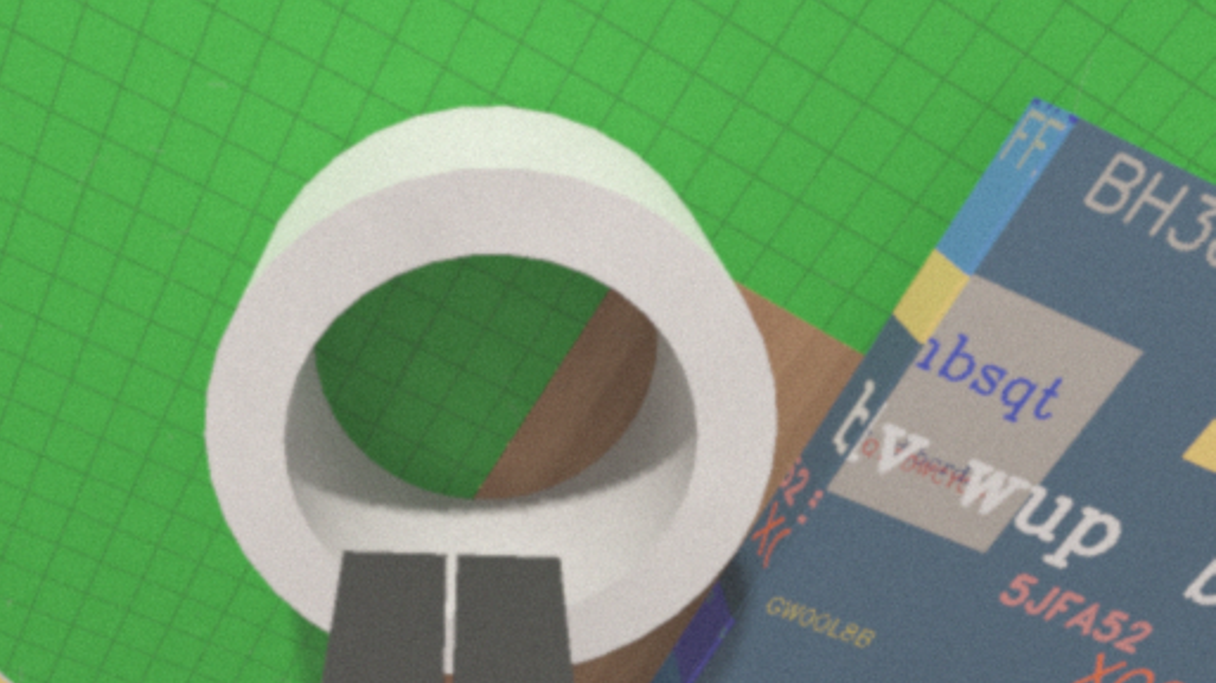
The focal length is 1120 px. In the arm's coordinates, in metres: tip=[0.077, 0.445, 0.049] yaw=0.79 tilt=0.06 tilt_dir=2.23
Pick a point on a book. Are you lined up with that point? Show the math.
Book: pixel (958, 636)
Where the gripper would land: (455, 281)
Gap right in the picture ≈ 0.122 m
Gap up in the picture ≈ -0.078 m
Picture right, in the arm's axes = (cos(yaw), sin(yaw)) = (cos(0.79), sin(0.79)) = (0.704, 0.710)
Picture up, in the arm's axes = (-sin(yaw), cos(yaw)) = (-0.710, 0.704)
Move = gap right · picture right + gap up · picture up = 0.122 · (0.704, 0.710) + (-0.078) · (-0.710, 0.704) = (0.141, 0.032) m
Target = tip + move = (0.077, 0.445) + (0.141, 0.032) = (0.218, 0.477) m
Length of the move = √(0.141² + 0.032²) = 0.145 m
Lined up (within 0.02 m)? 0.145 ≥ 0.02, so no
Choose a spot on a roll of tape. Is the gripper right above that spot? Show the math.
Roll of tape: pixel (522, 202)
Where the gripper would land: (455, 281)
Gap right in the picture ≈ 0.010 m
Gap up in the picture ≈ 0.031 m
Picture right, in the arm's axes = (cos(yaw), sin(yaw)) = (cos(0.79), sin(0.79)) = (0.704, 0.710)
Picture up, in the arm's axes = (-sin(yaw), cos(yaw)) = (-0.710, 0.704)
Move = gap right · picture right + gap up · picture up = 0.010 · (0.704, 0.710) + 0.031 · (-0.710, 0.704) = (-0.015, 0.029) m
Target = tip + move = (0.077, 0.445) + (-0.015, 0.029) = (0.062, 0.474) m
Length of the move = √((-0.015)² + 0.029²) = 0.033 m
Lined up (within 0.02 m)? 0.033 ≥ 0.02, so no
